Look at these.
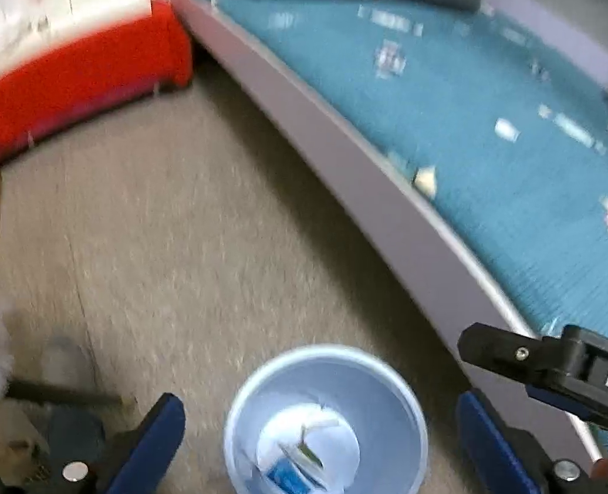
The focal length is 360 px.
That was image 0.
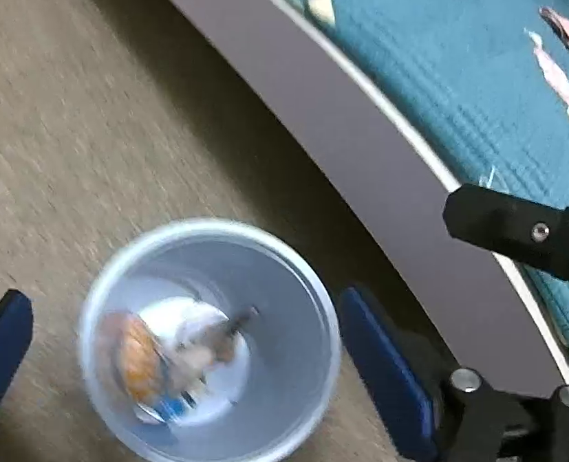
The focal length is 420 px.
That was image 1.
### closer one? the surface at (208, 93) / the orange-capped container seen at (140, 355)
The orange-capped container seen at (140, 355).

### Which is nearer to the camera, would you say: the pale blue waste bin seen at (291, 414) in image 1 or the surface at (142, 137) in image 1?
The pale blue waste bin seen at (291, 414) in image 1.

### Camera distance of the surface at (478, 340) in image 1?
40.5 centimetres.

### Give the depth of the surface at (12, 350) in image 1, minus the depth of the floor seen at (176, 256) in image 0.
-71.8 centimetres.

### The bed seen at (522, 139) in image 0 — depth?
49.7 centimetres.

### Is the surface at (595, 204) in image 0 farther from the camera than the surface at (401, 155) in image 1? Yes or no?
Yes.

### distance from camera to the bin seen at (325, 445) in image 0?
58.4 centimetres.

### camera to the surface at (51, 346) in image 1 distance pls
54.5 centimetres.

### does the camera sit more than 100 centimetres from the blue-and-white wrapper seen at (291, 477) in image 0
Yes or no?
No.

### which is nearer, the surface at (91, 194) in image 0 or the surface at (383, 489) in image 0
The surface at (383, 489) in image 0.

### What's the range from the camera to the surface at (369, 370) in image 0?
43.8 centimetres.

